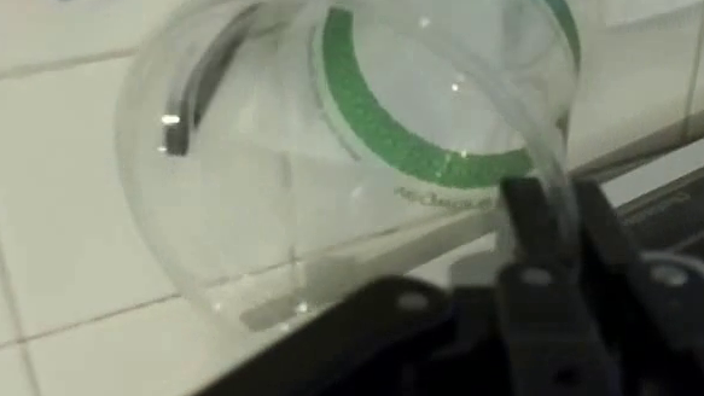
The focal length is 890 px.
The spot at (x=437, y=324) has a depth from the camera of 4.6 inches.
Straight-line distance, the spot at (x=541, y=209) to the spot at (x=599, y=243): 0.6 inches.
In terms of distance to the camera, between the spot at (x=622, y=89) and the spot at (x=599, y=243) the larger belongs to the spot at (x=622, y=89).
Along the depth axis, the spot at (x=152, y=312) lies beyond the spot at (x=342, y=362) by 10.3 inches.
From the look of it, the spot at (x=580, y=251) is 5.6 inches from the camera.
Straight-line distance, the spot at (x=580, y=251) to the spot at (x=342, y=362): 2.1 inches.
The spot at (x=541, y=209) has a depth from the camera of 6.0 inches.
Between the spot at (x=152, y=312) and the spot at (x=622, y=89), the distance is 9.7 inches.
